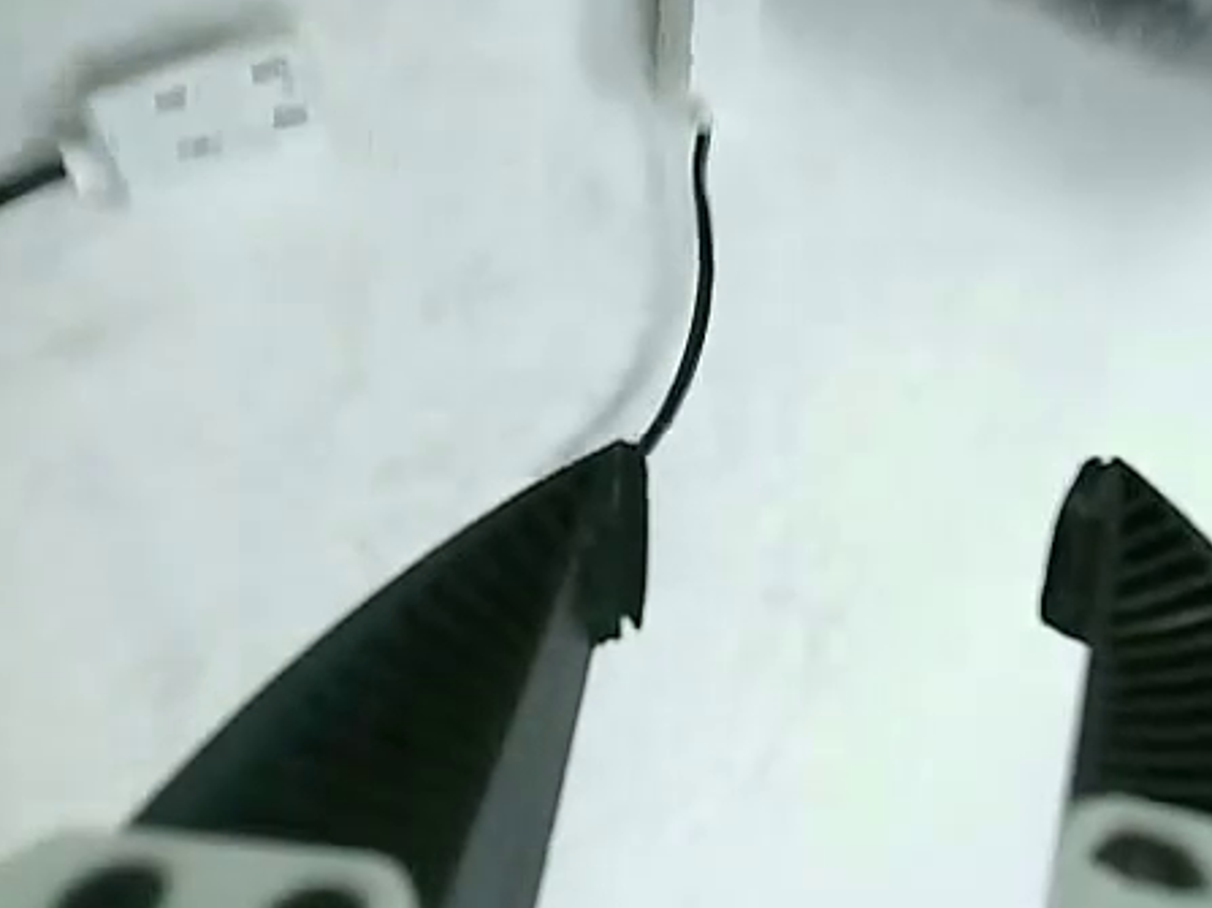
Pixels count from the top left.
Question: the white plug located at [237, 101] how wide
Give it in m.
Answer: 0.025 metres.

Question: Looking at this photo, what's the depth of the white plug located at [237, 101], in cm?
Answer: 30.2 centimetres.

